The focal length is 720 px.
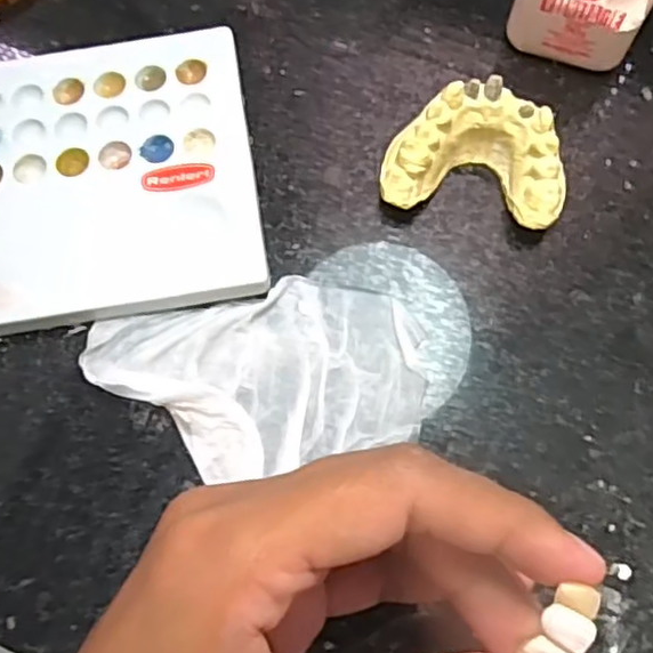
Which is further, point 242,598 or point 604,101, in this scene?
point 604,101

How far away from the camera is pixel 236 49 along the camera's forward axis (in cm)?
23.8

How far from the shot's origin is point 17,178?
0.228m

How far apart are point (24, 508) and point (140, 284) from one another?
0.238 feet

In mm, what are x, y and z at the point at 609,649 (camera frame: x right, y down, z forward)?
(76, 86, 195)

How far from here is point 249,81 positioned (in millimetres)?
246

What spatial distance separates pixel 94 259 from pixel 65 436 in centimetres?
5.4

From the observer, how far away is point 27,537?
20.9cm

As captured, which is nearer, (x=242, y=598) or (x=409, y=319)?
(x=242, y=598)

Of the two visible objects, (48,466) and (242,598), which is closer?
(242,598)

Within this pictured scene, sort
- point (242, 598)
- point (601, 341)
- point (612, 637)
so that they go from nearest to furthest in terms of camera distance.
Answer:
1. point (242, 598)
2. point (612, 637)
3. point (601, 341)

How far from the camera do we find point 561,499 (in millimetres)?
207

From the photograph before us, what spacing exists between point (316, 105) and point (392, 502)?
5.99 inches

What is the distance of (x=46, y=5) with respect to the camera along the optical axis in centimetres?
25.8

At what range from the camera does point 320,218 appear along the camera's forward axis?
0.762ft

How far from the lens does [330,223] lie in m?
0.232

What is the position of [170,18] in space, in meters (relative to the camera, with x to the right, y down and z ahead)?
(-0.057, -0.113, 0.258)

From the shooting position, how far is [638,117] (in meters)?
0.239

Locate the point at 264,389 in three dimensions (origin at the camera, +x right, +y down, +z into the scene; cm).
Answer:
(-1.9, 1.9, 21.7)

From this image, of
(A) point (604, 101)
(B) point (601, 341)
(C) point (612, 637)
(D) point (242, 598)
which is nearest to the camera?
(D) point (242, 598)

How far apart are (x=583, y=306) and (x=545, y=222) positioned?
0.029 metres

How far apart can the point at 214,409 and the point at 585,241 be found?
12.7 centimetres

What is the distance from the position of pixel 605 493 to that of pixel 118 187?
0.173 meters
